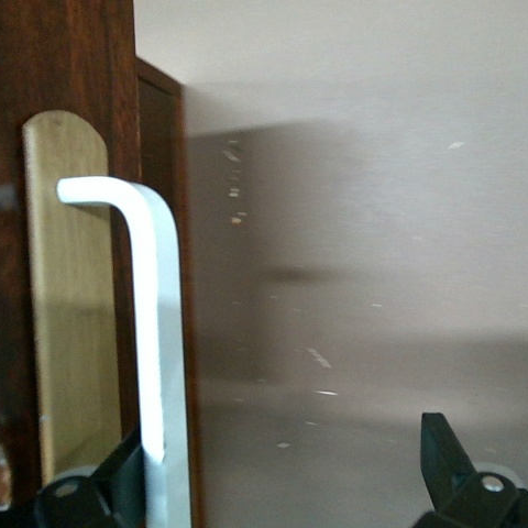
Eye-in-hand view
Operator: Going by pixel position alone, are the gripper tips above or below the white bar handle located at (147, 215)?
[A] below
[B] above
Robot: [A]
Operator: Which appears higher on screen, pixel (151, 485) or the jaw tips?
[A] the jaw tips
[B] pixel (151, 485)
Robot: [A]
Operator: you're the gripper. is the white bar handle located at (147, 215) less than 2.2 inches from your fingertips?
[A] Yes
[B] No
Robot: [B]
